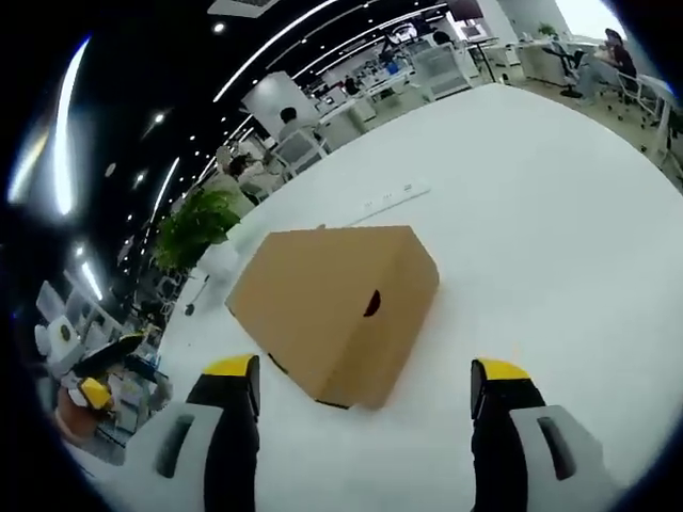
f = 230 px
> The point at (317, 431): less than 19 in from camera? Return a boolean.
true
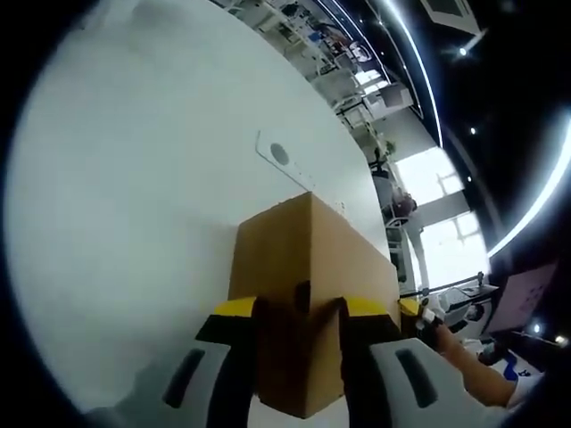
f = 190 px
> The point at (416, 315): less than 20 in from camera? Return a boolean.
true
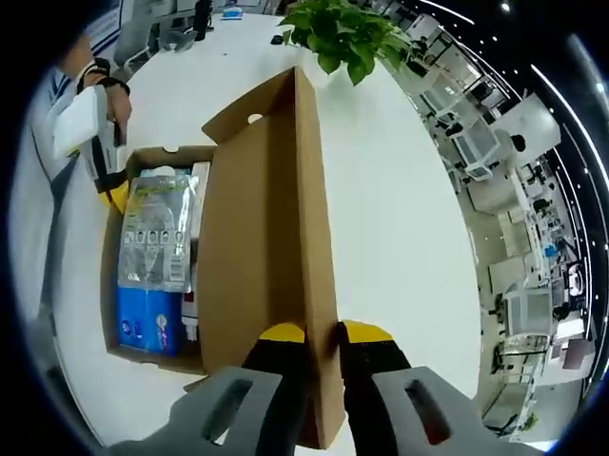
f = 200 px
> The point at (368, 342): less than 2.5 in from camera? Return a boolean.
false
